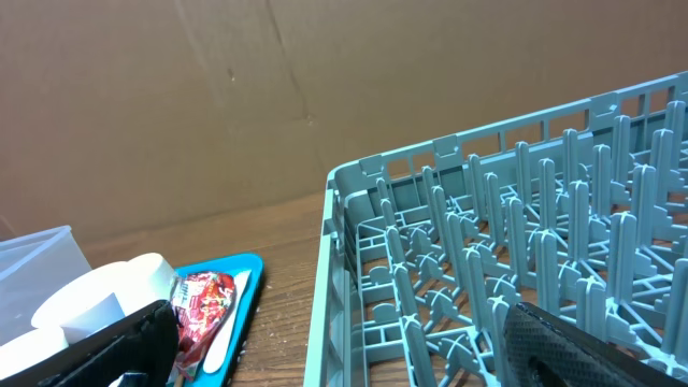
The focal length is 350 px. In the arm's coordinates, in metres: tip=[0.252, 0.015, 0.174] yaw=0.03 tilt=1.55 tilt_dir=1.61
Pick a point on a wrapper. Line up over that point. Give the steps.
Wrapper: pixel (199, 301)
Where the gripper would land: below the image
Offset right in the image: about -0.209 m
Offset up in the image: about 0.220 m
Image right, in the arm's axes = (cos(yaw), sin(yaw)) = (cos(0.03), sin(0.03)) = (1.000, 0.030)
Image up, in the arm's axes = (-sin(yaw), cos(yaw)) = (-0.030, 1.000)
Move = offset right * image right + offset up * image up = -0.209 * (1.000, 0.030) + 0.220 * (-0.030, 1.000) = (-0.216, 0.214) m
Goal = tip + move = (0.252, 0.015) + (-0.216, 0.214) = (0.036, 0.229) m
Length of the move = sqrt((-0.216)^2 + 0.214^2) = 0.304 m
Lined up already (within 0.02 m)? 0.304 >= 0.02, so no
